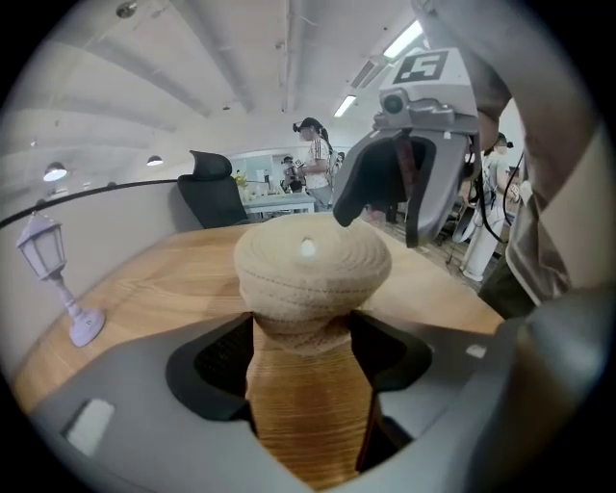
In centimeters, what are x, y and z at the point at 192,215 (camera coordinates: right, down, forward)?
(-61.9, -16.3, 68.2)

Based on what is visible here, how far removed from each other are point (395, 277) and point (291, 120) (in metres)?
5.668

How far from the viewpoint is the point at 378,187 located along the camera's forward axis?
14.1cm

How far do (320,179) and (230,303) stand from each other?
4.252ft

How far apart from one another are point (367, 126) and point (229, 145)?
4959 millimetres

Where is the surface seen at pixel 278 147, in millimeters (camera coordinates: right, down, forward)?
(-880, -3279, 4345)

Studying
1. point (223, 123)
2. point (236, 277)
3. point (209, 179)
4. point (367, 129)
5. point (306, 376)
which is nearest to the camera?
point (306, 376)

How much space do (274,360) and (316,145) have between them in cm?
140.3

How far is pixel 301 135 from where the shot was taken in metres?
1.213

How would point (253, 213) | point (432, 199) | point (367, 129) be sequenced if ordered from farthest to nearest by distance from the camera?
point (367, 129), point (253, 213), point (432, 199)

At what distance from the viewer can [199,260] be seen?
0.931 feet

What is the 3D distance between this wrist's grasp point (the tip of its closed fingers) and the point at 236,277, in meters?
0.166

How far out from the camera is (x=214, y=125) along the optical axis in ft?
11.796

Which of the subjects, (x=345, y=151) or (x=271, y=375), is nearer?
(x=271, y=375)

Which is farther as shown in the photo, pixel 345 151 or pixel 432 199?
pixel 345 151

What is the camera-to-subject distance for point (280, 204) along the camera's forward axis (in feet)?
3.858

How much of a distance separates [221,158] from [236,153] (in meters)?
4.627

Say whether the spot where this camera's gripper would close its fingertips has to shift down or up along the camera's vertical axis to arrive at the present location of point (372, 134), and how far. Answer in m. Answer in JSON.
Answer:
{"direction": "up", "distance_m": 0.174}

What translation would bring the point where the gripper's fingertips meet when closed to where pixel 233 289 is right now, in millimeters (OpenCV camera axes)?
(-113, 13, 88)

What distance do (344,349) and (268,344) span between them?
0.071 m

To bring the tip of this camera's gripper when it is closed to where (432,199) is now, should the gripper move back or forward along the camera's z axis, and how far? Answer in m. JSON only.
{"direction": "back", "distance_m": 0.044}

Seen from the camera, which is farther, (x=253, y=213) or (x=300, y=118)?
(x=300, y=118)

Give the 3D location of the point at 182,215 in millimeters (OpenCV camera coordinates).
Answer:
(-623, -150, 605)

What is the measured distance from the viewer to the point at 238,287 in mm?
202

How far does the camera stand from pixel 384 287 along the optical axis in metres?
0.184

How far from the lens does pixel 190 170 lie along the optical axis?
4098 mm

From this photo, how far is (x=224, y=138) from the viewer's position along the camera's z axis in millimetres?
3891
